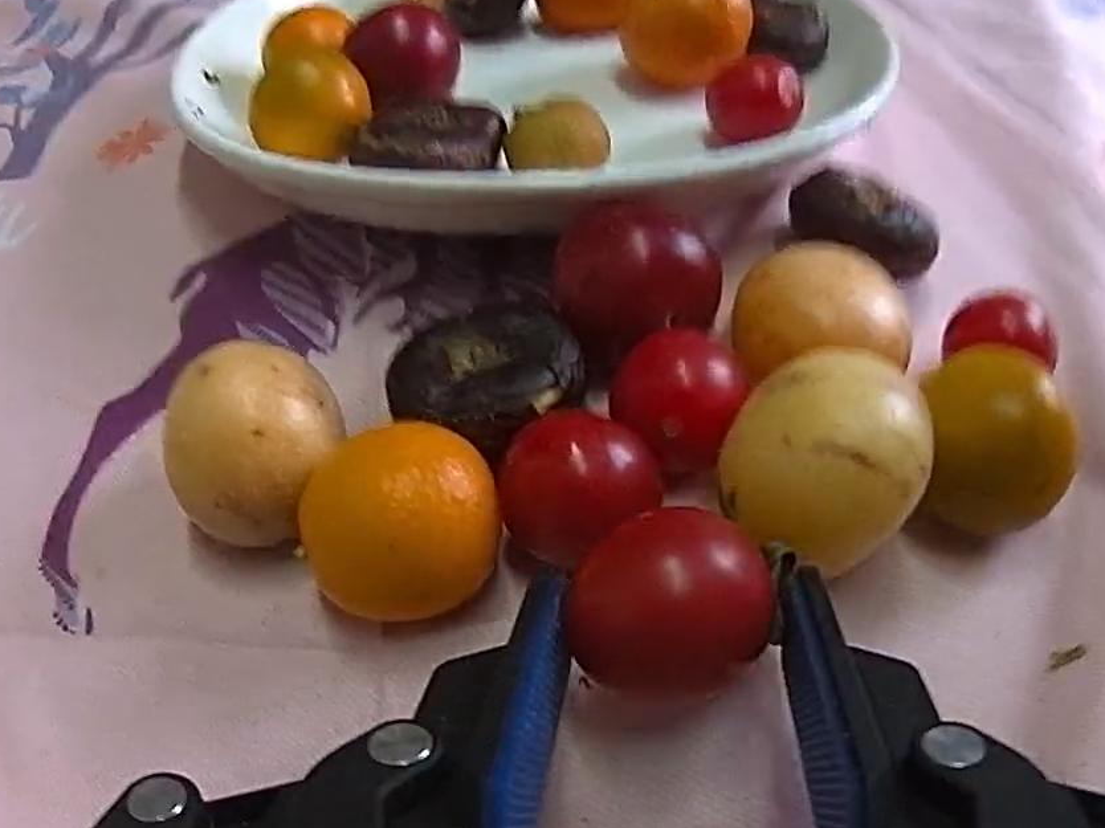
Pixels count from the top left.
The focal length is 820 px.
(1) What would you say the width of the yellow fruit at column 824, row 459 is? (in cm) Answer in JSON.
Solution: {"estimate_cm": 3.4}
